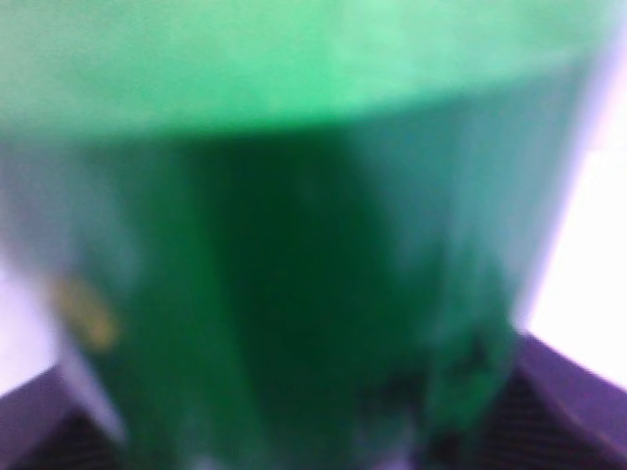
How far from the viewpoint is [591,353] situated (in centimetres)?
16.1

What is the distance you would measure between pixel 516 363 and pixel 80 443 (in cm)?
6.9

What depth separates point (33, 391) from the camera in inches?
3.00

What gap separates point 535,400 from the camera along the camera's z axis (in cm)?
7.0

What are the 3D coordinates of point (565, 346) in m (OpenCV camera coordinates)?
(0.085, 0.044, 0.164)

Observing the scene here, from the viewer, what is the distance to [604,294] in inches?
7.07

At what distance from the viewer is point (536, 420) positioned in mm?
69

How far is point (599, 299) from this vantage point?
0.584 feet

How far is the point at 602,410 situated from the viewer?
0.216 ft

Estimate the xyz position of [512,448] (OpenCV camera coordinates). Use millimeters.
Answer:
(32, 37, 78)

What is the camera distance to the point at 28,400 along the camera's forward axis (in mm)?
73

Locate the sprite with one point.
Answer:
(294, 255)
